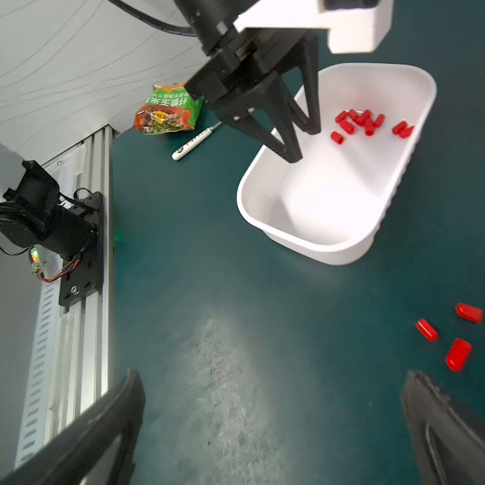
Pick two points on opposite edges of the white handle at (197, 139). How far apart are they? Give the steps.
Real span ≈ 9.1 cm
Opposite edges: (172, 159), (212, 128)
Span in the image = √((212 - 172)² + (159 - 128)²) = 51 px
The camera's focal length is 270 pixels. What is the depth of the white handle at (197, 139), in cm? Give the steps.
Depth = focal length × real span / span in the image = 270 × 9.1 / 51 = 48.2 cm
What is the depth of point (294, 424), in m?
0.26
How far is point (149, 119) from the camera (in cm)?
51.9
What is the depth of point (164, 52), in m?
0.59
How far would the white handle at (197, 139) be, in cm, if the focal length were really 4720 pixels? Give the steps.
Depth = focal length × real span / span in the image = 4720 × 9.1 / 51 = 842.2 cm
